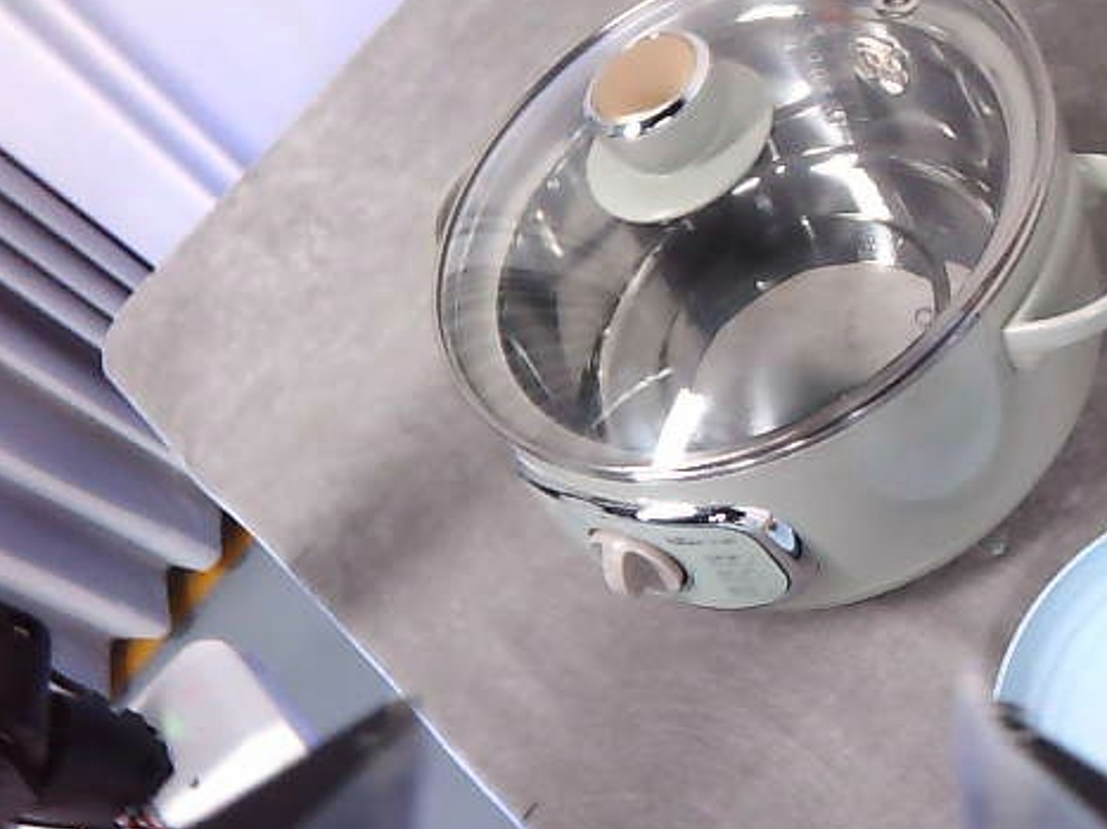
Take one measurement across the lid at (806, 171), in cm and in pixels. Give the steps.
Physical span ~ 23.8 cm
Endpoints: (471, 395), (1023, 27)
Apparent span = sqrt((1023 - 471)**2 + (395 - 27)**2) = 663 px
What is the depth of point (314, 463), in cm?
61.4
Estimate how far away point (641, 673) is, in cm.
47.2
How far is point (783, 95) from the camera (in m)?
0.457
